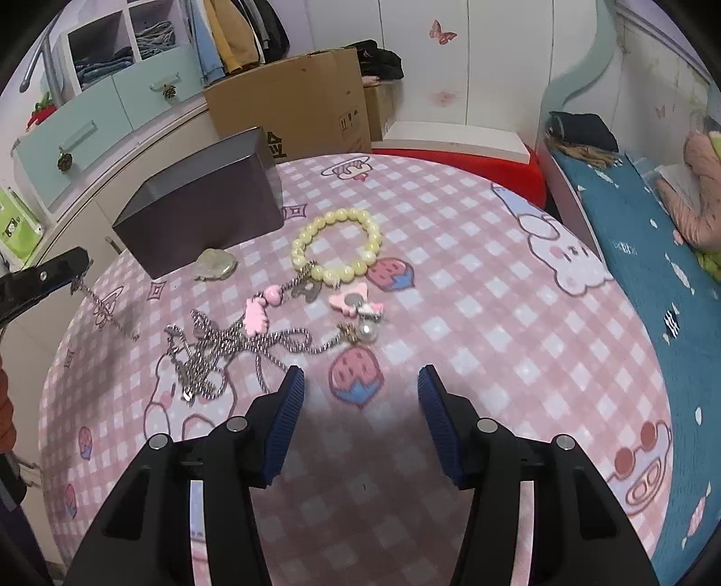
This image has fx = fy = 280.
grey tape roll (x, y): No grey tape roll in this image
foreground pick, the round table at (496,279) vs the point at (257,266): The round table at (496,279)
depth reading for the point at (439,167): 242mm
